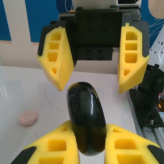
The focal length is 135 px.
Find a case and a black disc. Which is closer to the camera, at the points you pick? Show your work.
Case: at (29, 117), depth ≈ 36.7 cm
Black disc: at (85, 116), depth ≈ 7.1 cm
Compare the depths: 7.1 < 36.7
Closer: black disc
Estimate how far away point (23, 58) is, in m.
0.765
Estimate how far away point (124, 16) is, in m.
0.138
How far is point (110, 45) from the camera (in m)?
0.175
